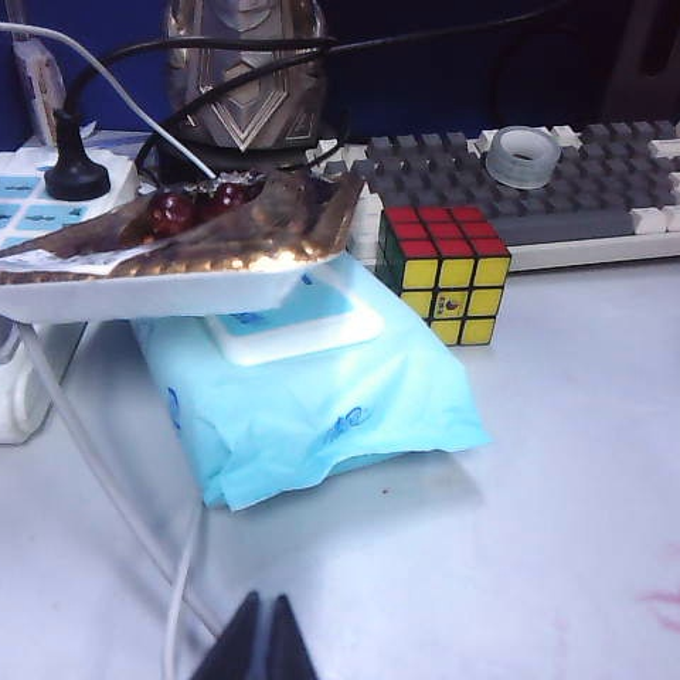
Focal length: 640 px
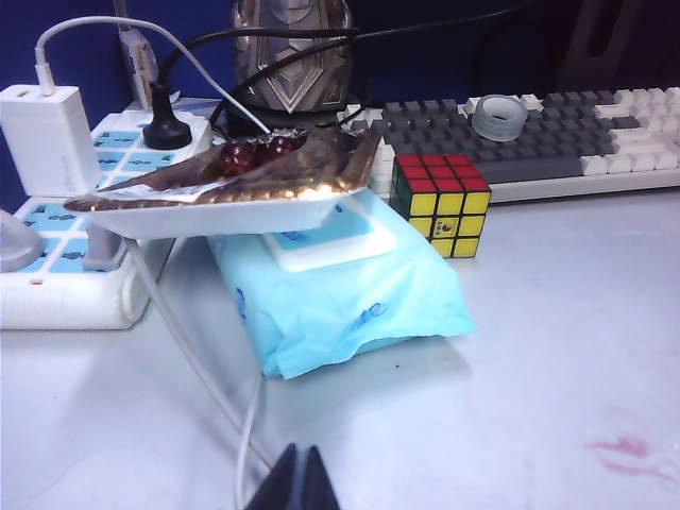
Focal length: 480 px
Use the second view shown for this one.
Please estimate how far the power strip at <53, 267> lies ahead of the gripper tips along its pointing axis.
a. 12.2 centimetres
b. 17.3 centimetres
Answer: b.
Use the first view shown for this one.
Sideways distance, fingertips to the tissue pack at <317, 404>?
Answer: right 0.3 centimetres
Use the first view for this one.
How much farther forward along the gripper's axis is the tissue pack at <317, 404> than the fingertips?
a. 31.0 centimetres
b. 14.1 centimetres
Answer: b.
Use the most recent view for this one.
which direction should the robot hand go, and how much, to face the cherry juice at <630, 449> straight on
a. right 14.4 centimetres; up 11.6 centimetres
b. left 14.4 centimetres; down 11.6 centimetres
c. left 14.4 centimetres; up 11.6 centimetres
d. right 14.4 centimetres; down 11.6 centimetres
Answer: d.
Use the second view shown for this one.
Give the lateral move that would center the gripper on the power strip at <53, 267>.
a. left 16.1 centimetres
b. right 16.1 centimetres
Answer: a.
